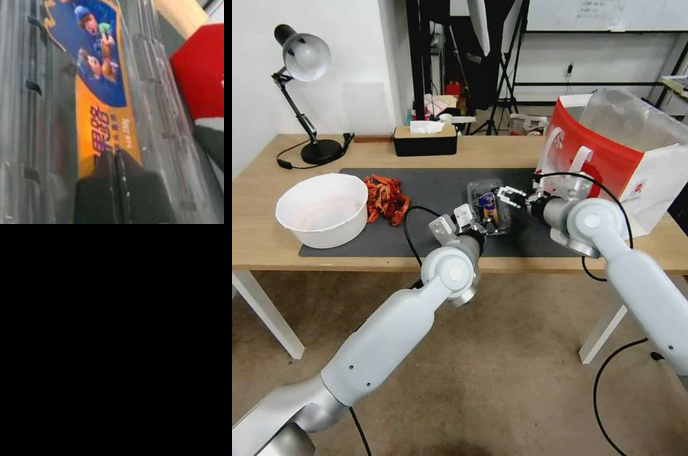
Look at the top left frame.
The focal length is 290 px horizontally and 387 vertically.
Query: Which is at less depth: pixel (191, 17) or the stickered lid located at (100, 109)? Reply in plain English.
Result: The stickered lid located at (100, 109) is the nearer one.
Query: Ranking pixel (211, 76) and pixel (170, 48) by distance from the camera, which comes out farther? Reply in plain English.
Result: That would be pixel (170, 48).
Query: I'd like the distance from the camera to pixel (223, 87). Reply in plain English.
Result: Close to 11.9 inches.
Query: If I'm looking through this camera, how far away is pixel (181, 104)? Reply in plain English.
Result: Somewhere near 12.9 inches.
